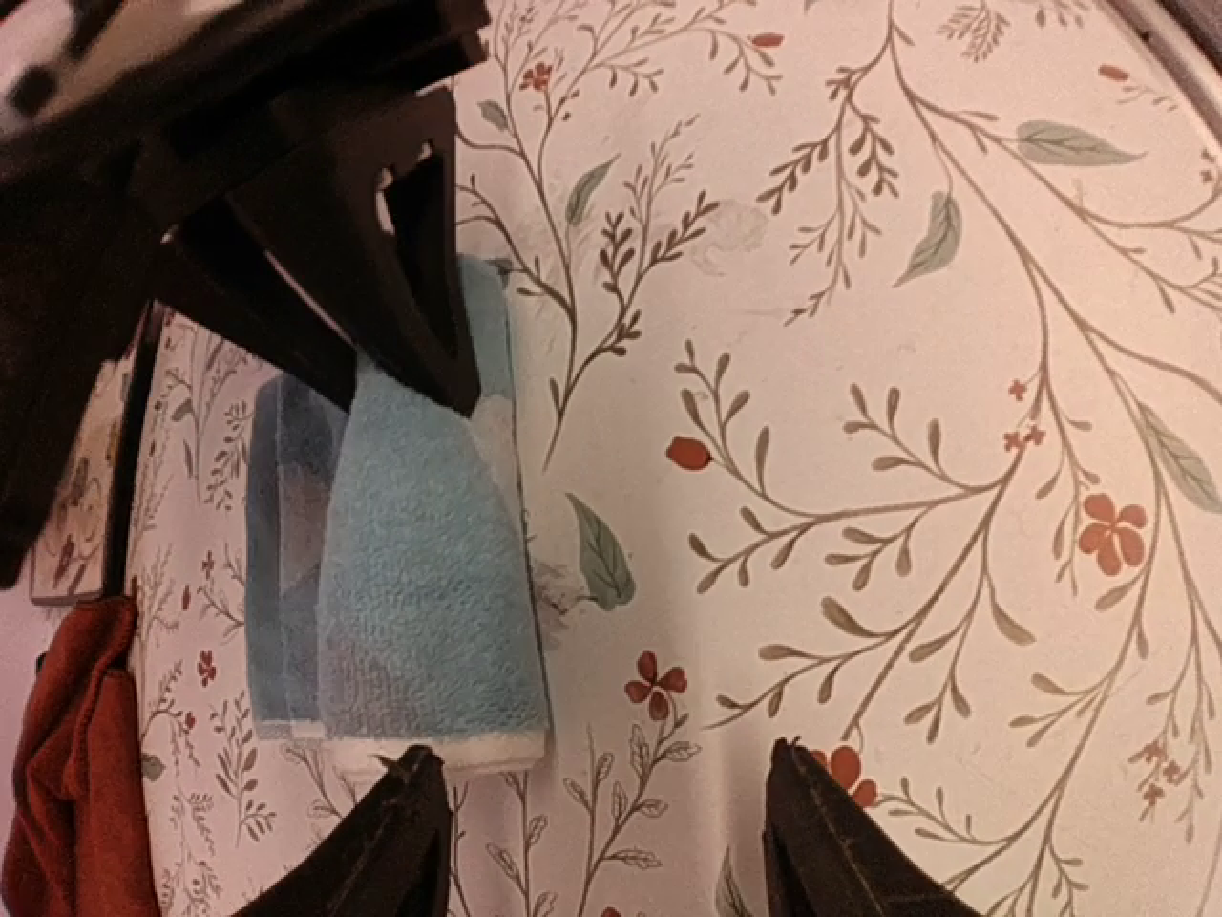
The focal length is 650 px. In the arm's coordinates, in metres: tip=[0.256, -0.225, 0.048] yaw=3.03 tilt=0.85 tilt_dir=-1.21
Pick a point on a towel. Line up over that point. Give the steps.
Towel: at (430, 660)
Where the gripper would land: (704, 736)
Gap right in the image ~ -0.041 m
Gap up in the image ~ 0.018 m
Image right, in the arm's axes = (cos(yaw), sin(yaw)) = (cos(3.03), sin(3.03)) = (-0.994, 0.111)
Image up, in the arm's axes = (-sin(yaw), cos(yaw)) = (-0.111, -0.994)
Move = gap right * image right + gap up * image up = -0.041 * (-0.994, 0.111) + 0.018 * (-0.111, -0.994) = (0.039, -0.022) m
Goal = tip + move = (0.256, -0.225) + (0.039, -0.022) = (0.295, -0.247) m
Distance to move = sqrt(0.039**2 + (-0.022)**2) = 0.045 m
Lined up already (within 0.02 m)? 0.045 >= 0.02, so no
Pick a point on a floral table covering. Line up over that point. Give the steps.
Floral table covering: at (863, 276)
Where the gripper would land: (704, 736)
Gap right in the image ~ 0.045 m
Gap up in the image ~ 0.101 m
Image right, in the arm's axes = (cos(yaw), sin(yaw)) = (cos(3.03), sin(3.03)) = (-0.994, 0.111)
Image up, in the arm's axes = (-sin(yaw), cos(yaw)) = (-0.111, -0.994)
Move = gap right * image right + gap up * image up = 0.045 * (-0.994, 0.111) + 0.101 * (-0.111, -0.994) = (-0.056, -0.095) m
Goal = tip + move = (0.256, -0.225) + (-0.056, -0.095) = (0.200, -0.320) m
Distance to move = sqrt((-0.056)**2 + (-0.095)**2) = 0.110 m
Lined up already (within 0.02 m)? 0.110 >= 0.02, so no
